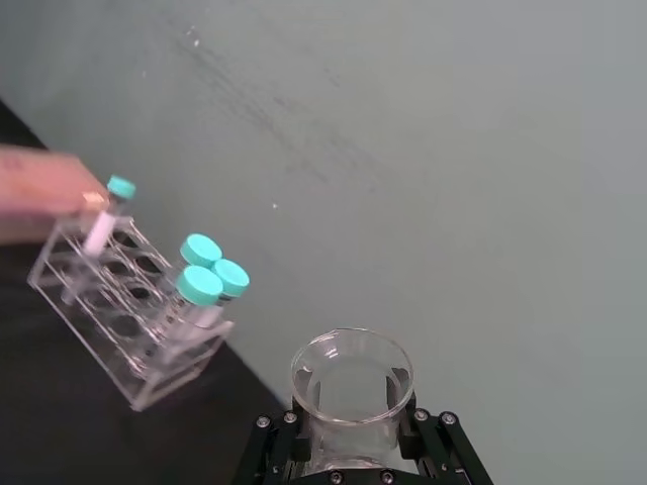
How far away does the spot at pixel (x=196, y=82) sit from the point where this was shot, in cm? around 75.5 cm
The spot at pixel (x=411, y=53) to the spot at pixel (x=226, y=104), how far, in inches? around 13.4 in
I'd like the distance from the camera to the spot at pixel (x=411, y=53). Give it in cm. around 59.9 cm
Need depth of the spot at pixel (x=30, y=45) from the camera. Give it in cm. around 92.8 cm
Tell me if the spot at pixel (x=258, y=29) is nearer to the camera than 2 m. yes
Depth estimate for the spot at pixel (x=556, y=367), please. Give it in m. around 0.572 m
